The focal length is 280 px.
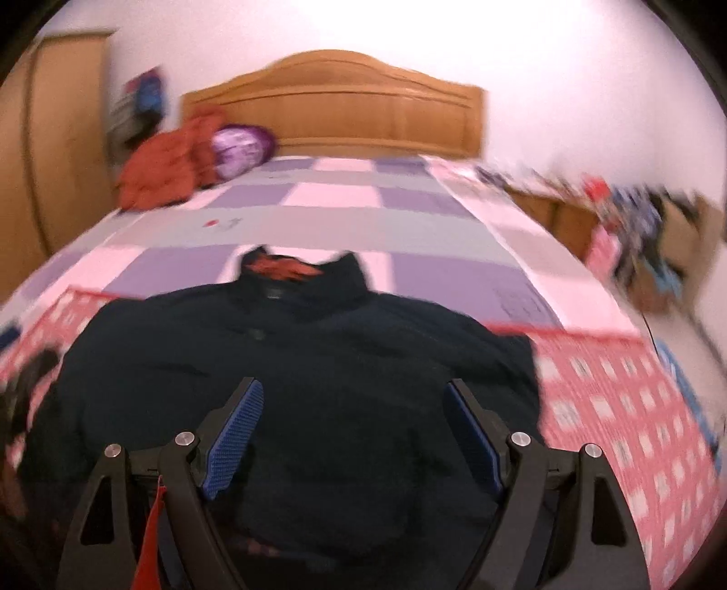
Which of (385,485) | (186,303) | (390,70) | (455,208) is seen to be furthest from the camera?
(390,70)

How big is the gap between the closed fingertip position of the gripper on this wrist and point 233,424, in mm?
64

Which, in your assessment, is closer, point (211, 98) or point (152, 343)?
point (152, 343)

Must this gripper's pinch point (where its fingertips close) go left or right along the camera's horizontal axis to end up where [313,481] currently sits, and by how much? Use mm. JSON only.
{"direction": "left", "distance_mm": 34}

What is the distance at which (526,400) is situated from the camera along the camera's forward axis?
0.22 m

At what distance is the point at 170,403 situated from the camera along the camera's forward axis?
23.7 centimetres

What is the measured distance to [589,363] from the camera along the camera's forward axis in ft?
1.08

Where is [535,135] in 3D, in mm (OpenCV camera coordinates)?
(1237, -1194, 1358)

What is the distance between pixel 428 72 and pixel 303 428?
192.7 cm

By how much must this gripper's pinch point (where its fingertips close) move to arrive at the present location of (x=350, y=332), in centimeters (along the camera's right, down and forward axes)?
(-0.9, -0.7, 19.7)

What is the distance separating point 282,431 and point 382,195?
0.92 m

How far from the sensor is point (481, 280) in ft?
1.67

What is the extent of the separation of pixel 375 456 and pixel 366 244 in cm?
48.3

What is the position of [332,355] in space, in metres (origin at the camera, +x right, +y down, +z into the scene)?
(-0.025, 0.051, 0.293)

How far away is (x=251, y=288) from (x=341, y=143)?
4.923 feet

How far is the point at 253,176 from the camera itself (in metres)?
1.21

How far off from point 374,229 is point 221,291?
41.6cm

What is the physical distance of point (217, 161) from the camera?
1064mm

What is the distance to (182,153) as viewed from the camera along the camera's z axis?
36.79 inches

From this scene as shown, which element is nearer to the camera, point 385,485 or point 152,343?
point 385,485

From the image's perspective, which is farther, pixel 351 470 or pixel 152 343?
pixel 152 343

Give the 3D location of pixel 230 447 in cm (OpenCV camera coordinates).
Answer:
(-4.1, 4.5, 7.6)

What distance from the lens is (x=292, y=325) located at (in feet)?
1.11

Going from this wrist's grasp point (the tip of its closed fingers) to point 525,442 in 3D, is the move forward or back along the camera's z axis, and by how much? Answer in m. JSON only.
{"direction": "back", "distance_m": 0.063}

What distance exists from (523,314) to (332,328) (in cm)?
33.5

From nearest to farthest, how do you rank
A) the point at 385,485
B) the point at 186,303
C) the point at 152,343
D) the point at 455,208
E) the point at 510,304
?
1. the point at 385,485
2. the point at 152,343
3. the point at 186,303
4. the point at 510,304
5. the point at 455,208

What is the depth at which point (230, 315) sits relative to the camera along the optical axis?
1.152 ft
